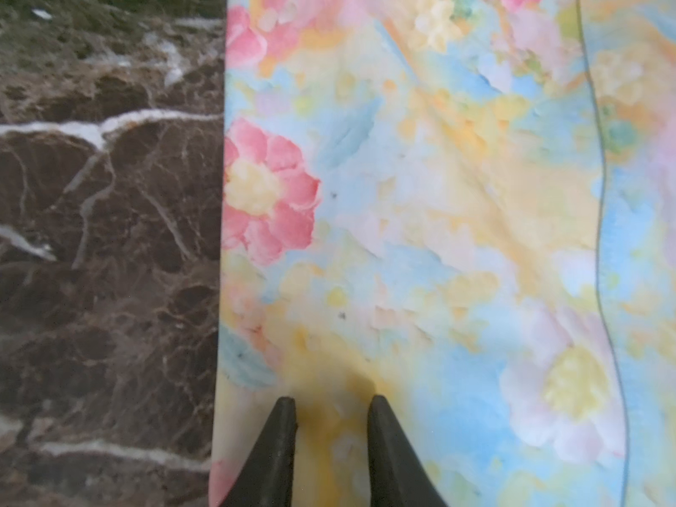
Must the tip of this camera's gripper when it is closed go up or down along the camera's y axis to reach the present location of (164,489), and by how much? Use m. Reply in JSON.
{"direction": "down", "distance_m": 0.023}

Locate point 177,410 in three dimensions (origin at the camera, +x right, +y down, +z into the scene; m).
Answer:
(-0.056, 0.051, 0.097)

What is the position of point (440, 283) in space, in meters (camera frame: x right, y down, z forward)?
(0.036, 0.010, 0.101)

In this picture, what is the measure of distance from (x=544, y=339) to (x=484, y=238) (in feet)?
0.124

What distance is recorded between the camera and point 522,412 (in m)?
0.096

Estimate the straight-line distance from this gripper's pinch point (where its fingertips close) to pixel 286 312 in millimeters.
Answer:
35

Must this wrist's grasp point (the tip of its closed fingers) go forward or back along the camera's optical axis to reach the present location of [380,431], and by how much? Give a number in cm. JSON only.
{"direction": "back", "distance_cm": 1.7}

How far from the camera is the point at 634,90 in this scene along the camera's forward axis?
116 millimetres

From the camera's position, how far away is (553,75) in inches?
4.61

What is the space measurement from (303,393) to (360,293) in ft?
0.123

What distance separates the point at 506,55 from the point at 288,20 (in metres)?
0.091

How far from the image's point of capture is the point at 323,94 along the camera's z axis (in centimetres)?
11.2

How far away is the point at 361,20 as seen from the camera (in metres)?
0.117

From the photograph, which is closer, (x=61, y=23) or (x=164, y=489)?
(x=164, y=489)

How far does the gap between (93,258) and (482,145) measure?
0.499 ft

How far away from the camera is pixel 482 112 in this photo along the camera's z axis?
0.373ft

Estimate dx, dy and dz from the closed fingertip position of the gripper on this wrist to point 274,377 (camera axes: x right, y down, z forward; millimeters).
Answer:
(-19, -11, 2)

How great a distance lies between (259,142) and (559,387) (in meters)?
0.135

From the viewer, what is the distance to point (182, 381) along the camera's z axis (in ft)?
0.322

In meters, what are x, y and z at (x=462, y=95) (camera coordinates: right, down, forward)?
(0.049, -0.059, 0.114)

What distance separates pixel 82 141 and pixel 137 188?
29 millimetres

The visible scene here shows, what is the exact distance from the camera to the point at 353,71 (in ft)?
0.366

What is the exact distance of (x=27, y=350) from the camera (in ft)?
0.314
